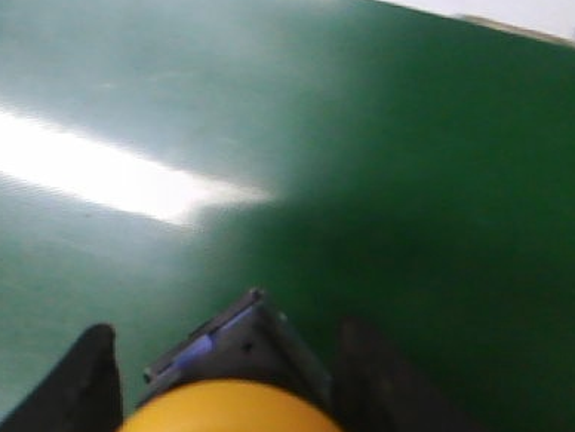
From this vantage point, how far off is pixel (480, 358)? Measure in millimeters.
around 208 millimeters
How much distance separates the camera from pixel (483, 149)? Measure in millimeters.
around 206 millimeters
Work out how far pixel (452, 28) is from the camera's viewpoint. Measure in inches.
around 8.1 inches
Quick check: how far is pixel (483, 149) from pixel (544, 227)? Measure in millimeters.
around 27 millimeters
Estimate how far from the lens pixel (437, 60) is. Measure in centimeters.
around 20.5 centimeters
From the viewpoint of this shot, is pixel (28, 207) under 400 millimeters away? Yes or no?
yes
